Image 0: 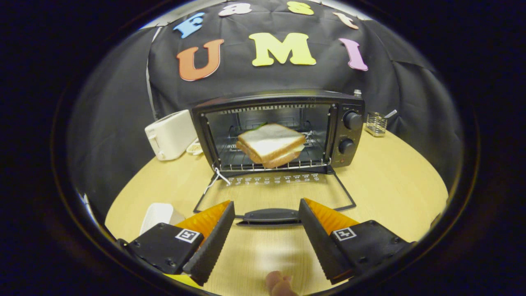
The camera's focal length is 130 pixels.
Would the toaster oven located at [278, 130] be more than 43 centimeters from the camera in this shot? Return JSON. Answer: {"value": false}
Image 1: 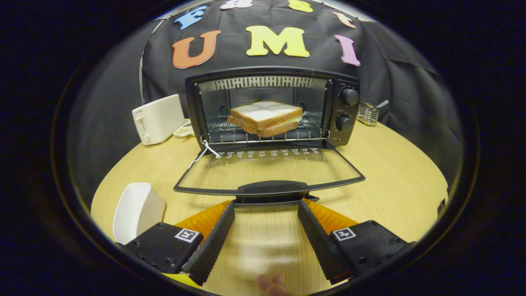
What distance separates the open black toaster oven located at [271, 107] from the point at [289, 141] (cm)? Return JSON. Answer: {"value_cm": 8.3}
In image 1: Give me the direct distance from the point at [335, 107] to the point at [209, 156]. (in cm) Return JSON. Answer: {"value_cm": 28.4}
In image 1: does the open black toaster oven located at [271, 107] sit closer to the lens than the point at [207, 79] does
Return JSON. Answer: {"value": false}
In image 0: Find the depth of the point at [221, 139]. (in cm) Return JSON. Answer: {"value_cm": 29.6}
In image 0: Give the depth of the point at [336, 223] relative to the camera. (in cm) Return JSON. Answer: {"value_cm": 8.0}
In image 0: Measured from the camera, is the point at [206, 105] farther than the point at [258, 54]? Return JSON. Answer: {"value": false}
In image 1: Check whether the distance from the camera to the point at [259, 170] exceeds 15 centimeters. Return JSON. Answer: {"value": true}
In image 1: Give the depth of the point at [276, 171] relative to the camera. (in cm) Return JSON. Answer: {"value_cm": 22.2}
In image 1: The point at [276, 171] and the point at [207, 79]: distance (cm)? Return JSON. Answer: {"value_cm": 21.6}
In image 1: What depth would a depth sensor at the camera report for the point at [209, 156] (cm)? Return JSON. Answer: {"value_cm": 27.6}
